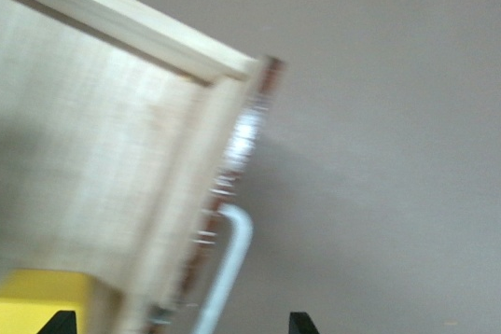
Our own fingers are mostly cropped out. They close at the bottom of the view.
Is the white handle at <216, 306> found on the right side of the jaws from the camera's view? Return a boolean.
True

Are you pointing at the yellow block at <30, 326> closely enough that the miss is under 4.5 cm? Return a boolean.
False

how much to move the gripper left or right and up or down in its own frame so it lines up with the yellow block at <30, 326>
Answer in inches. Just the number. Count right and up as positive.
[-4.0, -1.1]

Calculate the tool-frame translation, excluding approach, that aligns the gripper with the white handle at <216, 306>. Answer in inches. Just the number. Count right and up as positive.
[0.9, -2.9]

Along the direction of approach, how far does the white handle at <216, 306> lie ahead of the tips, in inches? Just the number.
8.2

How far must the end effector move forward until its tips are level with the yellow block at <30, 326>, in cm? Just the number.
6.2

